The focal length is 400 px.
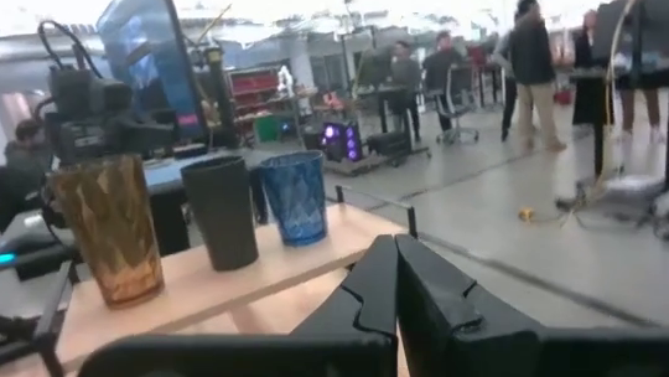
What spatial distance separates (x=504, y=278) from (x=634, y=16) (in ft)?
6.746

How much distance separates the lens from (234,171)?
482 mm

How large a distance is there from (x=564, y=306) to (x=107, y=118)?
210.0cm

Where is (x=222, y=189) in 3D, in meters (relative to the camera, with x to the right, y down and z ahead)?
(-0.131, 0.000, 0.478)

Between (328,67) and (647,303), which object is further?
(328,67)

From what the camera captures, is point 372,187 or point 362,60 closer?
point 372,187

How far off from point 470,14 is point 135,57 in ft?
17.271

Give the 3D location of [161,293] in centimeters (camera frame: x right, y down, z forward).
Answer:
(-20.0, 12.1, 47.5)

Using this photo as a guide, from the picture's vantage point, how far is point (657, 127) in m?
3.723

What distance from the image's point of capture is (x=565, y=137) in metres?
4.943

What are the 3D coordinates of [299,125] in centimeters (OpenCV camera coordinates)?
(-45.9, -82.5, 530.8)

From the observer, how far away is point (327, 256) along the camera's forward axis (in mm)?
500

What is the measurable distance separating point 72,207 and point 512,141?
18.755 ft

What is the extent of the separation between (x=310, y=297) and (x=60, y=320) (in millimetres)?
359

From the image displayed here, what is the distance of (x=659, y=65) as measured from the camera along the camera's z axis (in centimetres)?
254.8

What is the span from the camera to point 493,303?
0.067 metres

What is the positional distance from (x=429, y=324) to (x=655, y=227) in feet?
10.676

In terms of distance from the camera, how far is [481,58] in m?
5.546

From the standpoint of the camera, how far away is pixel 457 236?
293.6cm

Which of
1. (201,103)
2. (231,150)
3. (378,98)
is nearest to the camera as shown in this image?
(201,103)

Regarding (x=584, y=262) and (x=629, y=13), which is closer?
(x=584, y=262)

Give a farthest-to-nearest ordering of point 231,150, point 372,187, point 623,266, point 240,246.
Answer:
point 372,187, point 623,266, point 231,150, point 240,246

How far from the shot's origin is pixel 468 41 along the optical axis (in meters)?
5.482
